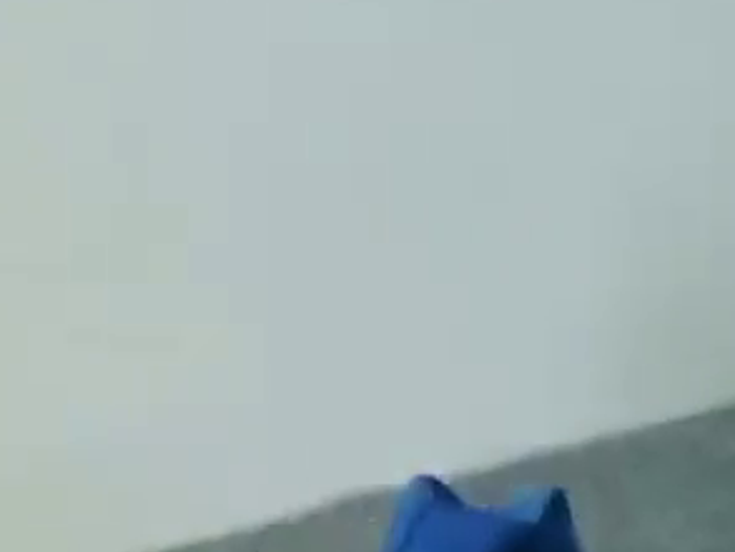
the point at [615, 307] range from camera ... 21 inches
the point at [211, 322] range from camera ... 21 inches
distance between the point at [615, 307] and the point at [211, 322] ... 8 inches
